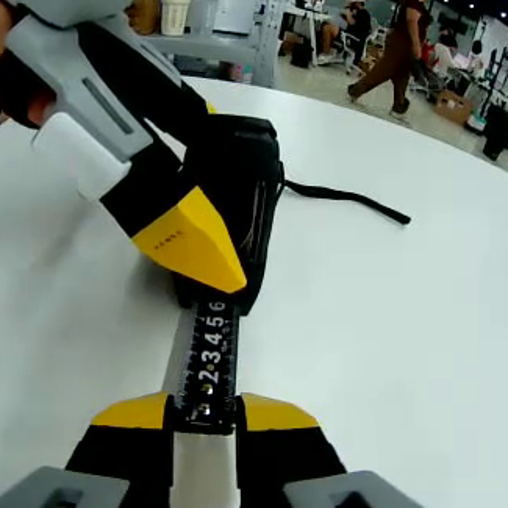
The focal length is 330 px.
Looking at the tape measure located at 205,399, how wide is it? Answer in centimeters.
2 centimeters

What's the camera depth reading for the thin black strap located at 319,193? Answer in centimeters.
26 centimeters

